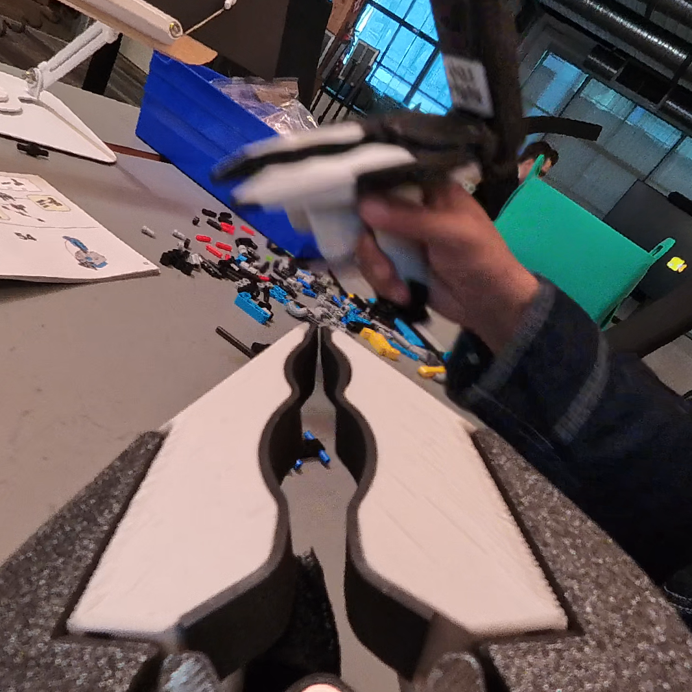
From the lens, the blue bin at 190,120 is about 60.7 cm away.
The scene depth at point 130,615 is 6.2 cm.
The depth of point 420,261 is 34.4 cm.
